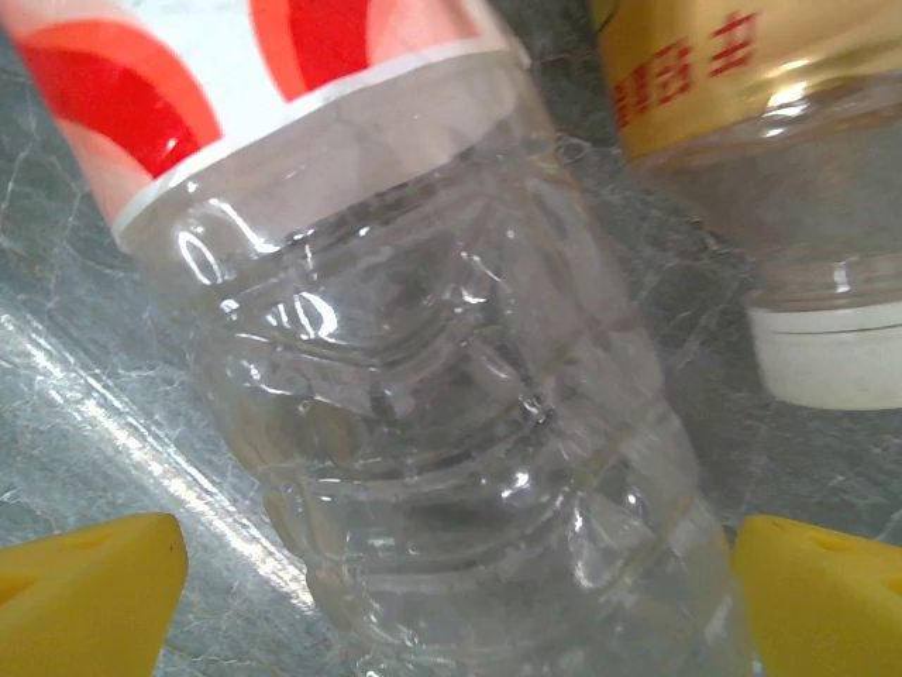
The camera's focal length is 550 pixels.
If this image were mirrored top-to-bottom, would the ribbed bottle located at (465, 423) then be to the left or right of the gold-labelled bottle located at (789, 184)? Answer: left
If the ribbed bottle located at (465, 423) and the gold-labelled bottle located at (789, 184) were packed in a box in reverse order from how the photo shows them, which side would the gold-labelled bottle located at (789, 184) be on, left or right? Answer: left
